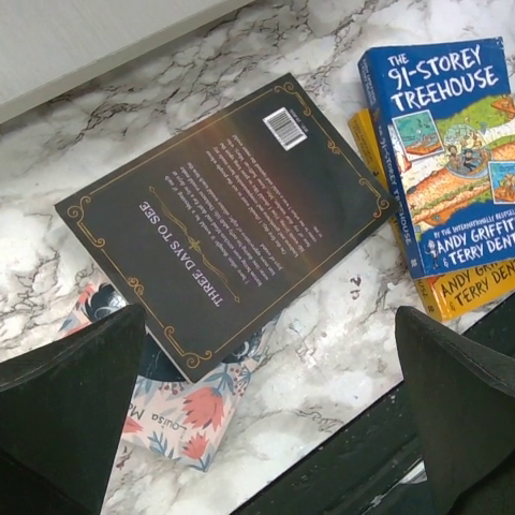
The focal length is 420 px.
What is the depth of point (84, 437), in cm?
10.4
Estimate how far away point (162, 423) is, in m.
0.28
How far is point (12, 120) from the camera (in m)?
0.30
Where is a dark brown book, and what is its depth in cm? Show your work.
Location: (215, 227)
Endpoints: (169, 141), (296, 296)
Span in the image = √((296 − 169)² + (296 − 141)²) = 200 px
Actual span ≈ 14.3 cm
Distance = focal length × actual span / span in the image = 420 × 14.3 / 200 = 30.0 cm
